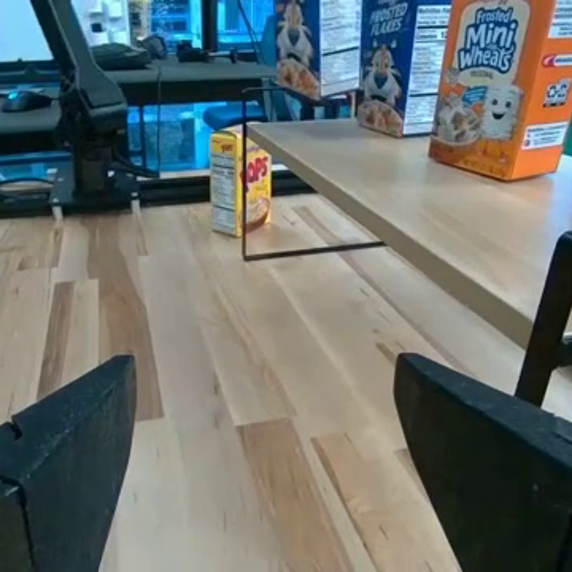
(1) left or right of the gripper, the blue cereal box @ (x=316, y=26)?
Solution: right
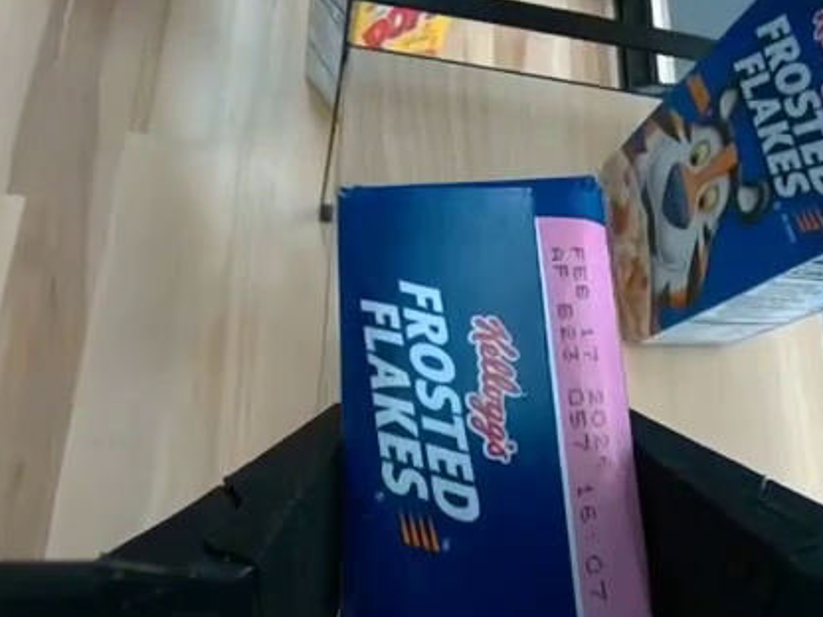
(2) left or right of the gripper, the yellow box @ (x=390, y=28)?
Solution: left
